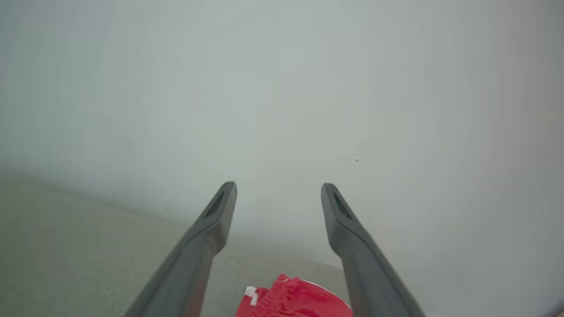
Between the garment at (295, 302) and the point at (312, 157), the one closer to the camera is the garment at (295, 302).
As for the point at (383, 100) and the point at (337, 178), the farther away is the point at (337, 178).
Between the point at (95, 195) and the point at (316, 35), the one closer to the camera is the point at (316, 35).
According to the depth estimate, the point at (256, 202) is 57.7 centimetres from the camera.
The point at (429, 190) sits 51.4 centimetres from the camera.
